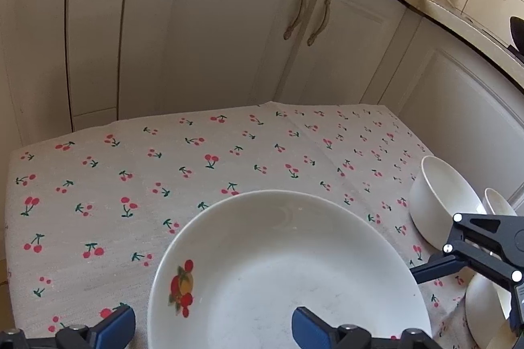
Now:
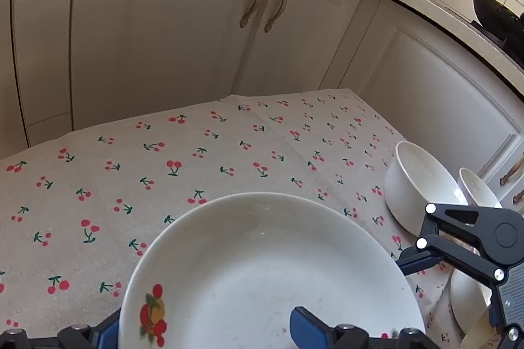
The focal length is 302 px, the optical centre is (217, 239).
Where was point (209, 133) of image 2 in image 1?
[247, 134]
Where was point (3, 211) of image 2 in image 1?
[49, 183]
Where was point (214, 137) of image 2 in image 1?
[251, 138]
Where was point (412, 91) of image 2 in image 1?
[447, 112]
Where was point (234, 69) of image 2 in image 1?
[276, 80]
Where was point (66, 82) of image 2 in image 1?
[114, 78]
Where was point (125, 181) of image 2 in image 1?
[165, 168]
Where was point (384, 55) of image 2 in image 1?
[422, 76]
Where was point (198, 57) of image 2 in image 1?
[241, 65]
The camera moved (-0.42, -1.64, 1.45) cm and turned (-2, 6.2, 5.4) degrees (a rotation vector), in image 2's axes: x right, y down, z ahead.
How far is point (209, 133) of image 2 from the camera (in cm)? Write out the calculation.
Same point in image 1: (247, 134)
Lens distortion: too large to triangulate
Estimated depth ≈ 25.9 cm
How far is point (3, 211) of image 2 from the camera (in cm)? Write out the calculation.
Same point in image 1: (49, 183)
Lens distortion: too large to triangulate
Estimated depth ≈ 16.6 cm
